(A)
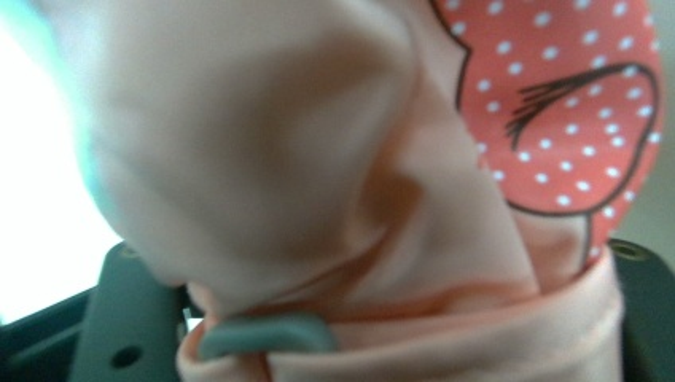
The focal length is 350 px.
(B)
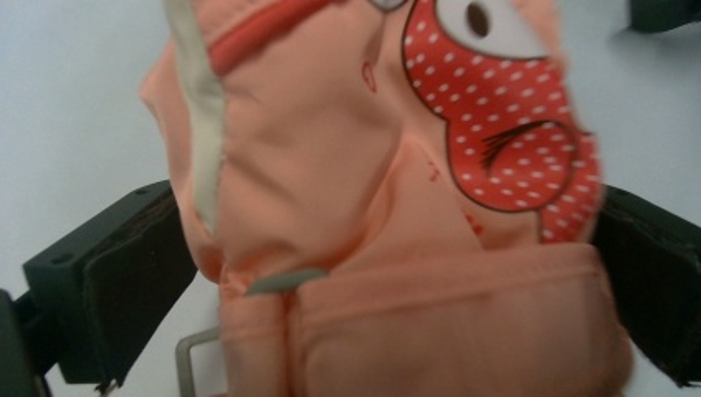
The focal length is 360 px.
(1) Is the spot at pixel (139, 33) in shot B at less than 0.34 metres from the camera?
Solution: yes
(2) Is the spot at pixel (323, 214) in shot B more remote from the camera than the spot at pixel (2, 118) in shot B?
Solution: no
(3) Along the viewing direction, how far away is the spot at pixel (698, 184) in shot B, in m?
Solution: 0.149
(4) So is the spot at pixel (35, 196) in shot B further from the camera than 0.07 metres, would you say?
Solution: yes
